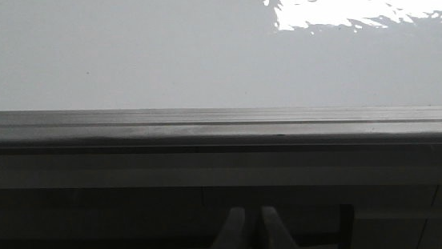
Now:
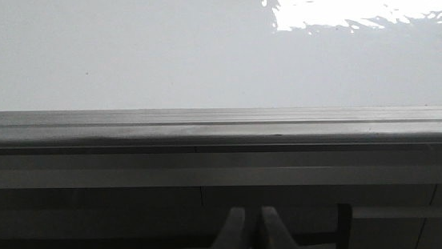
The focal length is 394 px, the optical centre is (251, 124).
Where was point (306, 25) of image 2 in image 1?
[308, 24]
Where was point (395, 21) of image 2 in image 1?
[398, 20]
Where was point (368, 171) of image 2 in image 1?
[371, 172]
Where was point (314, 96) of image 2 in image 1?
[316, 96]
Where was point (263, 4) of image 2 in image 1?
[265, 3]
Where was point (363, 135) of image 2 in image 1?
[367, 136]
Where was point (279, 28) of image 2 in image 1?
[281, 27]
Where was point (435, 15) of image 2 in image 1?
[438, 15]
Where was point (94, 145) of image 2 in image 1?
[94, 145]
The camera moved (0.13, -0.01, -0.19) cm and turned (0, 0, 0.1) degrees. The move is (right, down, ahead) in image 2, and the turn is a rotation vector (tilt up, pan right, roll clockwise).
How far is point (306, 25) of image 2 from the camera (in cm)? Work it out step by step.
Same point in image 1: (308, 24)
Lens distortion: small
Without the rotation = (308, 24) rotated by (0, 0, -0.1) degrees = (308, 24)
Disparity in x = 308 - 306 = 2 px, too small to triangulate
Depth by eye ~ 25.3 cm
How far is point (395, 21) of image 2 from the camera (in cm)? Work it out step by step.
Same point in image 1: (398, 20)
Lens distortion: small
Without the rotation = (398, 20) rotated by (0, 0, -0.1) degrees = (398, 20)
Disparity in x = 398 - 395 = 3 px, too small to triangulate
Depth by eye ~ 25.1 cm
